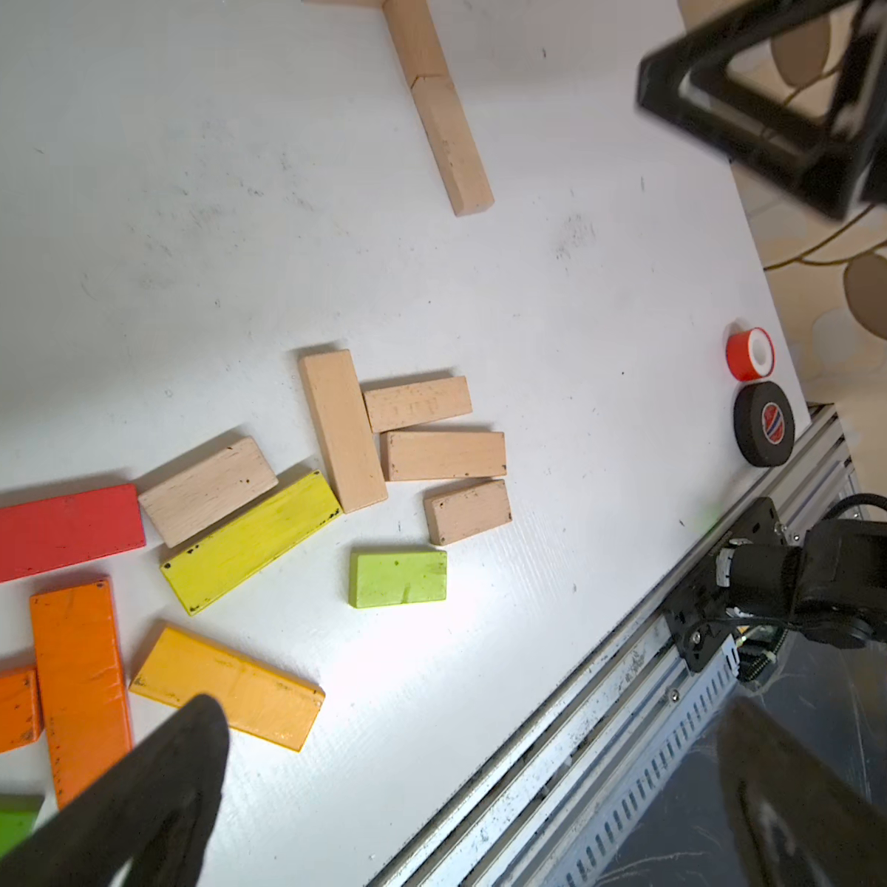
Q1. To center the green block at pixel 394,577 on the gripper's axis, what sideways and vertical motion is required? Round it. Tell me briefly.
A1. The gripper should go 0.05m to the left and 0.11m down.

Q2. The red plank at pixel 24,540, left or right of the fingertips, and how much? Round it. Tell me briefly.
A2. Roughly 0.19m to the left.

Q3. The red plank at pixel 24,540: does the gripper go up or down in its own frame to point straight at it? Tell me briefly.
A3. Move the gripper down.

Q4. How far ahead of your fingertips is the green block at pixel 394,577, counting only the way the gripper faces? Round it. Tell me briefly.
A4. 0.17m along the approach axis.

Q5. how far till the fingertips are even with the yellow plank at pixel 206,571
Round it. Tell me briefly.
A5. About 0.13m, forward only.

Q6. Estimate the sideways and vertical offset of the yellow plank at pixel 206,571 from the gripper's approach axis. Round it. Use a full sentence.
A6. It's 0.13m to the left and 0.08m down in the gripper's frame.

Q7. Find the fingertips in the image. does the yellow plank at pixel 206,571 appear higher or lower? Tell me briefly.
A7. In the image, the yellow plank at pixel 206,571 appears higher than the fingertips.

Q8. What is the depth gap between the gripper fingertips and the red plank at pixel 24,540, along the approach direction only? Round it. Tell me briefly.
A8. Around 0.11m to go.

